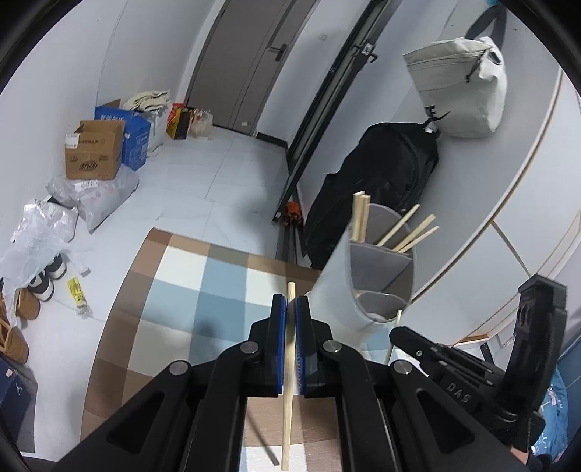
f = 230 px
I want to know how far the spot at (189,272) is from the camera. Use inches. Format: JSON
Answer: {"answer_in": 11.2}
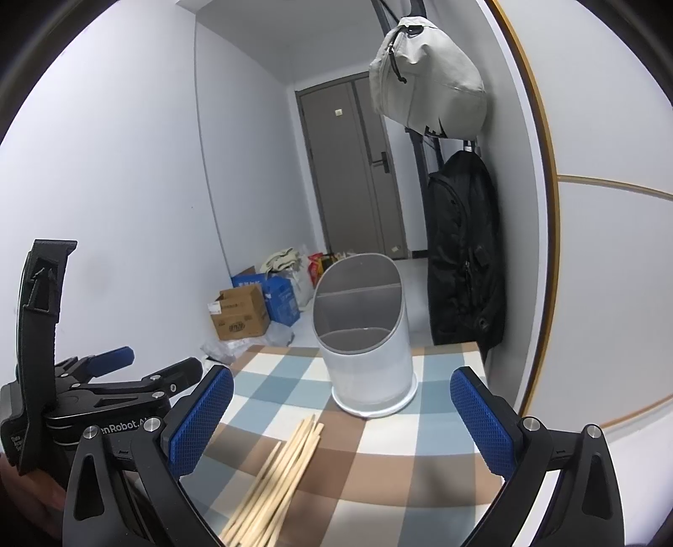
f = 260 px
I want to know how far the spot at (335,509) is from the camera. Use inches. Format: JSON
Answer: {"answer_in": 7.0}
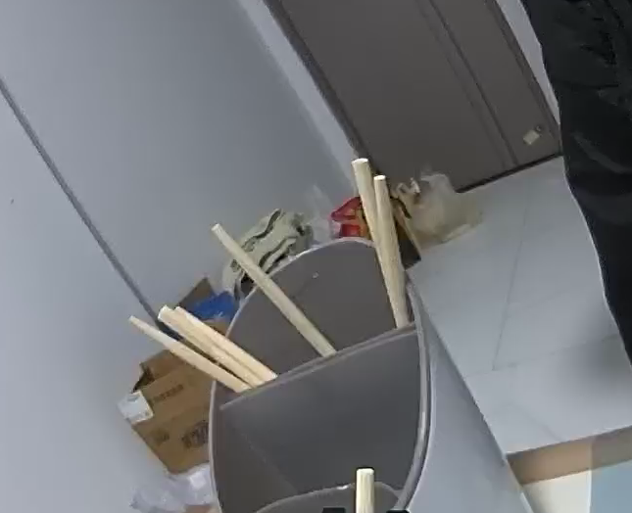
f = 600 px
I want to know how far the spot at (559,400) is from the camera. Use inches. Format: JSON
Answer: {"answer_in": 39.5}
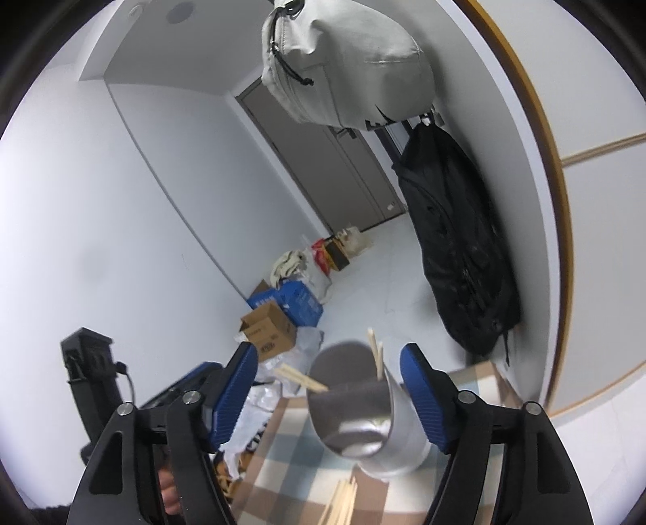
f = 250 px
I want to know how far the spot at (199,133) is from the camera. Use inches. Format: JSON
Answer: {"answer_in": 60.7}
